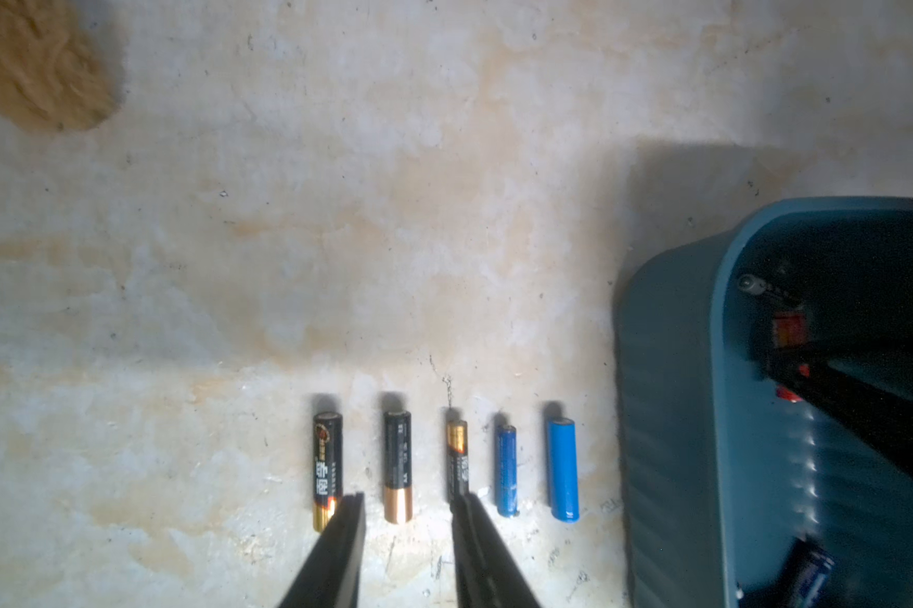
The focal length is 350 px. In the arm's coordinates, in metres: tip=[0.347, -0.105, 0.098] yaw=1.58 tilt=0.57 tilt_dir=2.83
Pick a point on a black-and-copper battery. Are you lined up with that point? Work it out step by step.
Black-and-copper battery: pixel (398, 469)
Going straight down, the gripper lands at: (389, 437)
Error right in the image ≈ 0.004 m
Error up in the image ≈ -0.014 m
Image right, in the arm's axes = (cos(yaw), sin(yaw)) = (cos(1.58), sin(1.58)) = (-0.009, 1.000)
Image up, in the arm's axes = (-sin(yaw), cos(yaw)) = (-1.000, -0.009)
Move = error right × image right + error up × image up = 0.004 × (-0.009, 1.000) + (-0.014) × (-1.000, -0.009) = (0.014, 0.004) m
Target = tip + move = (0.347, -0.105) + (0.014, 0.004) = (0.361, -0.101) m
Length of the move = √(0.014² + 0.004²) = 0.015 m
Lined up (within 0.02 m)? 0.015 < 0.02, so yes
